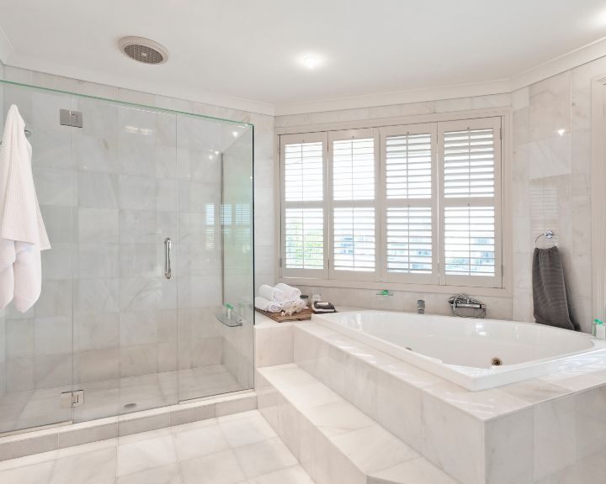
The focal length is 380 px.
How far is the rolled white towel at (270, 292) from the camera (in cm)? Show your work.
Edge pixels: (258, 289), (283, 297)
Actual size ~ 21.6 cm
Size in pixels = sqrt((283 - 258)**2 + (297 - 289)**2) = 26 px
Distance from the camera = focal length * actual size / size in pixels = 380 * 21.6 / 26 = 315.7 cm
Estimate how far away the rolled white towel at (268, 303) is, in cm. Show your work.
Edge pixels: (254, 301), (281, 309)
Actual size ~ 22.4 cm
Size in pixels = sqrt((281 - 254)**2 + (309 - 301)**2) = 28 px
Distance from the camera = focal length * actual size / size in pixels = 380 * 22.4 / 28 = 304.0 cm
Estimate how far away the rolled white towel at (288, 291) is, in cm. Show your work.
Edge pixels: (274, 286), (301, 294)
Actual size ~ 22.8 cm
Size in pixels = sqrt((301 - 274)**2 + (294 - 286)**2) = 28 px
Distance from the camera = focal length * actual size / size in pixels = 380 * 22.8 / 28 = 309.4 cm
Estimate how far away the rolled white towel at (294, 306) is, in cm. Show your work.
Edge pixels: (281, 310), (306, 303)
Actual size ~ 20.6 cm
Size in pixels = sqrt((306 - 281)**2 + (310 - 303)**2) = 26 px
Distance from the camera = focal length * actual size / size in pixels = 380 * 20.6 / 26 = 301.1 cm
